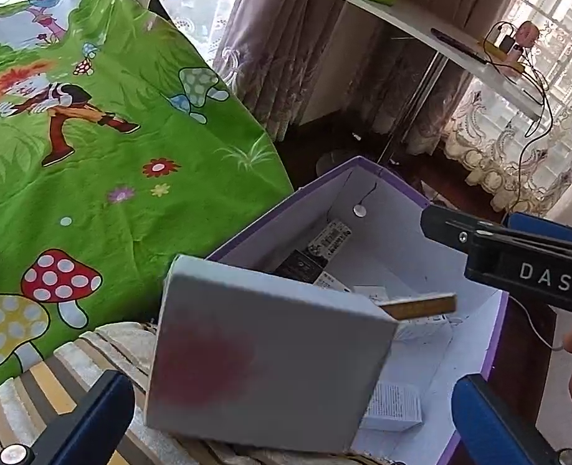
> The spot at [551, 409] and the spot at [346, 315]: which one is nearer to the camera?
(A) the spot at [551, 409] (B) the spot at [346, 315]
B
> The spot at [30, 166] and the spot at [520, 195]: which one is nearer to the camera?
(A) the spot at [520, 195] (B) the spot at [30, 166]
B
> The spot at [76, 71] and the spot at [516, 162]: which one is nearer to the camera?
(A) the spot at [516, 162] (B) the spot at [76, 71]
B
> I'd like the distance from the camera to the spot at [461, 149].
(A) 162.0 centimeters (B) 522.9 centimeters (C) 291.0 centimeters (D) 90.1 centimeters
A
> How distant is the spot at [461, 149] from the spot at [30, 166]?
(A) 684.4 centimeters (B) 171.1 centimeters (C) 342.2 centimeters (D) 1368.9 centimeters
B
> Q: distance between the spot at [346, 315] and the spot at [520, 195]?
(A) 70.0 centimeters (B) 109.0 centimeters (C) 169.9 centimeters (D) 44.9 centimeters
C
